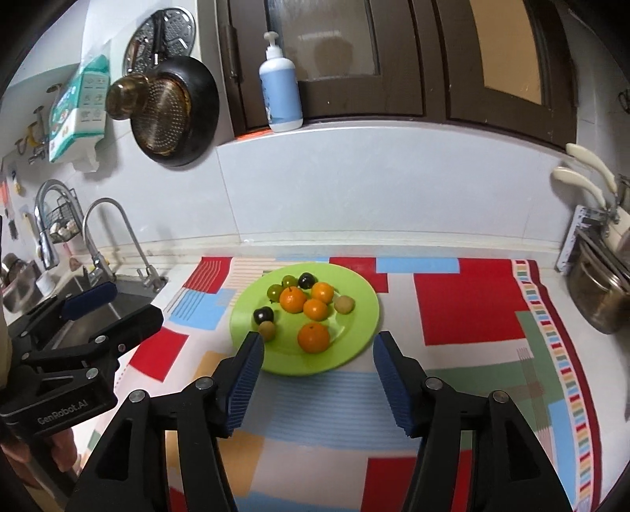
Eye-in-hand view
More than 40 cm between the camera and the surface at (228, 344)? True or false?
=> false
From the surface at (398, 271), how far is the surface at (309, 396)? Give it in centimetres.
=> 26.0 cm
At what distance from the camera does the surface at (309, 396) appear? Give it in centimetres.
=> 25.6 cm
